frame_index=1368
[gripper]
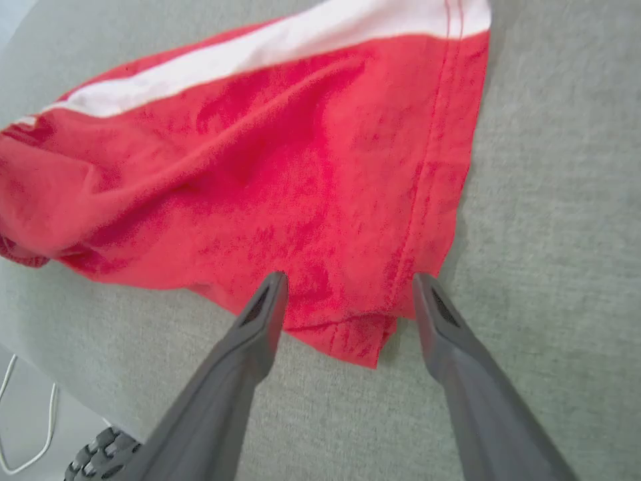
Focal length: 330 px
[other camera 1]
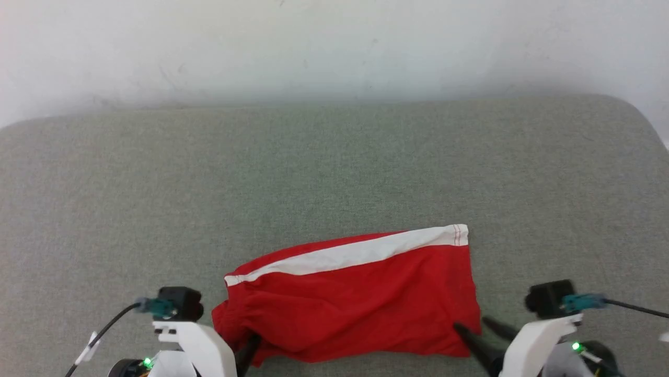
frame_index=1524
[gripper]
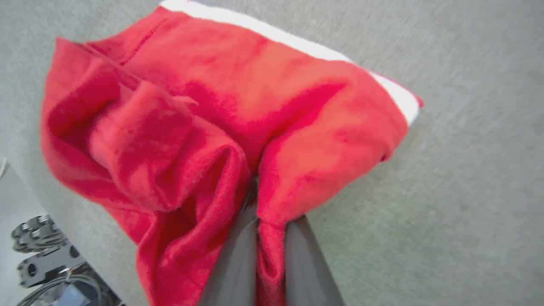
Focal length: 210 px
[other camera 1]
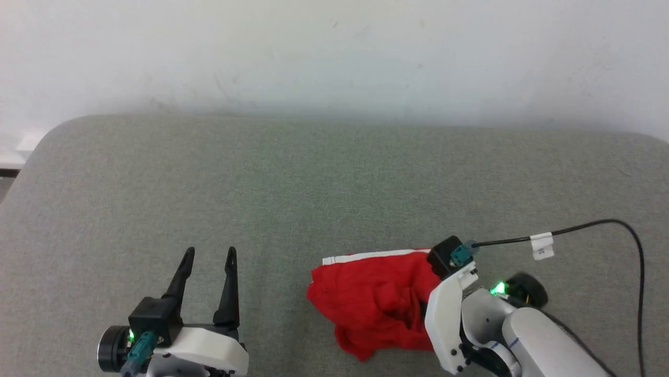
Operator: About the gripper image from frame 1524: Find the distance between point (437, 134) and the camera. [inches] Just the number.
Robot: 5.1
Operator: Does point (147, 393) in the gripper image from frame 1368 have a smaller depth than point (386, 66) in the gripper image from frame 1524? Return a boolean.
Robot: False
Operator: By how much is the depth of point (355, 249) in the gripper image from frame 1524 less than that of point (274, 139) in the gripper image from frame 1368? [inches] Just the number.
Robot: 1.2
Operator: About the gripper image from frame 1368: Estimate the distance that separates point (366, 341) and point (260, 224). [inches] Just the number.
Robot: 2.7
